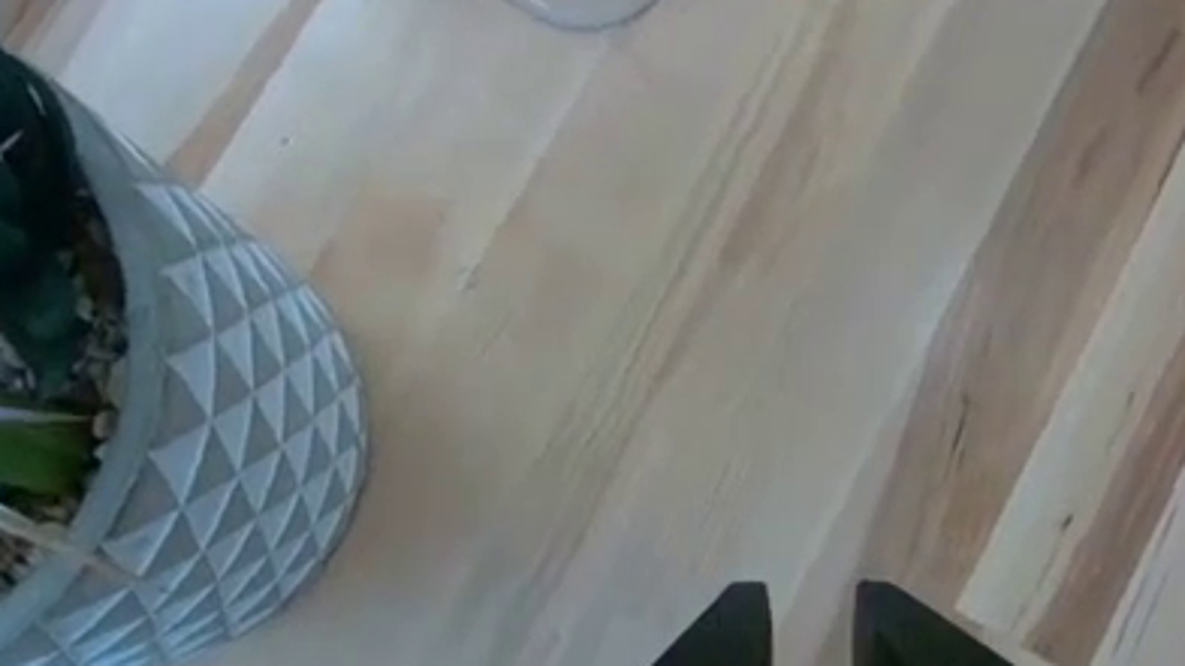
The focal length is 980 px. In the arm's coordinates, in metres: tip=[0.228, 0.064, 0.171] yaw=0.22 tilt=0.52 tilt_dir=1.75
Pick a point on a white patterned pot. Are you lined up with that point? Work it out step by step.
White patterned pot: at (224, 492)
Going straight down, the gripper lands at: (753, 630)
Error right in the image ~ -0.114 m
Error up in the image ~ 0.028 m
Image right, in the arm's axes = (cos(yaw), sin(yaw)) = (cos(0.22), sin(0.22)) = (0.976, 0.218)
Image up, in the arm's axes = (-sin(yaw), cos(yaw)) = (-0.218, 0.976)
Move = error right * image right + error up * image up = -0.114 * (0.976, 0.218) + 0.028 * (-0.218, 0.976) = (-0.117, 0.002) m
New position = tip + move = (0.228, 0.064) + (-0.117, 0.002) = (0.111, 0.066) m
Distance to move = sqrt((-0.117)**2 + 0.002**2) = 0.117 m
Lined up (within 0.02 m)? 0.117 >= 0.02, so no
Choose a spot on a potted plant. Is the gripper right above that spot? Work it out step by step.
Potted plant: at (64, 441)
Going straight down, the gripper lands at: (753, 630)
Error right in the image ~ -0.127 m
Error up in the image ~ 0.032 m
Image right, in the arm's axes = (cos(yaw), sin(yaw)) = (cos(0.22), sin(0.22)) = (0.976, 0.218)
Image up, in the arm's axes = (-sin(yaw), cos(yaw)) = (-0.218, 0.976)
Move = error right * image right + error up * image up = -0.127 * (0.976, 0.218) + 0.032 * (-0.218, 0.976) = (-0.131, 0.004) m
New position = tip + move = (0.228, 0.064) + (-0.131, 0.004) = (0.097, 0.068) m
Distance to move = sqrt((-0.131)**2 + 0.004**2) = 0.131 m
Lined up (within 0.02 m)? 0.131 >= 0.02, so no
